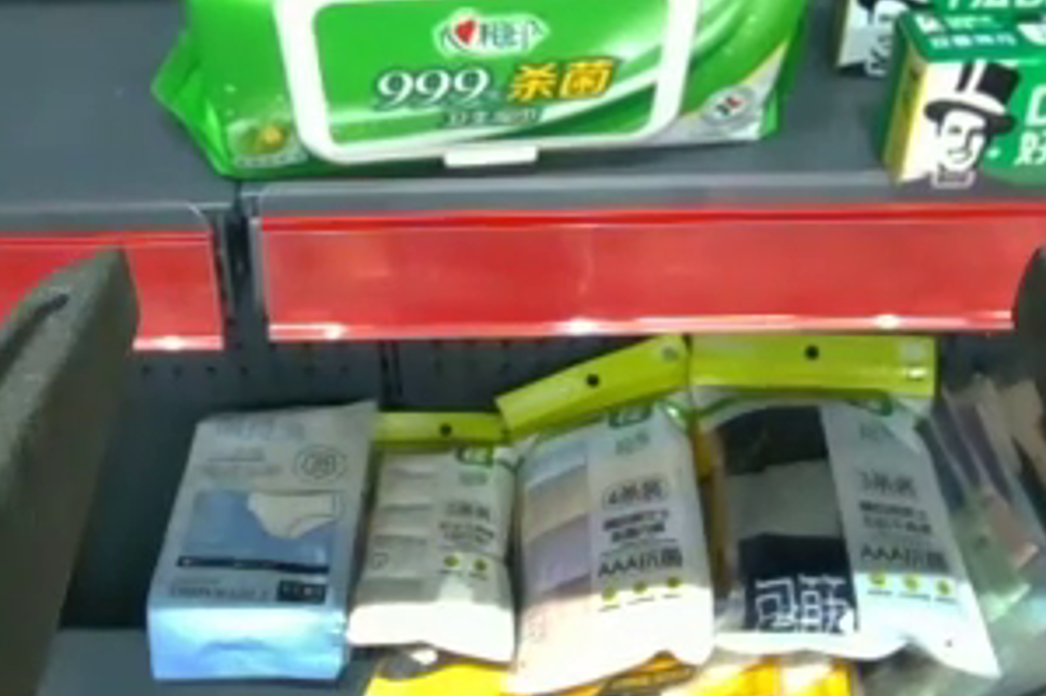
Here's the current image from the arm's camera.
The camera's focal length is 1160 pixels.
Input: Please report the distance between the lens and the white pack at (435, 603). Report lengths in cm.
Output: 68.1 centimetres or so.
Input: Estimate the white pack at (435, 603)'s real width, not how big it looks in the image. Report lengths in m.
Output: Close to 0.090 metres.
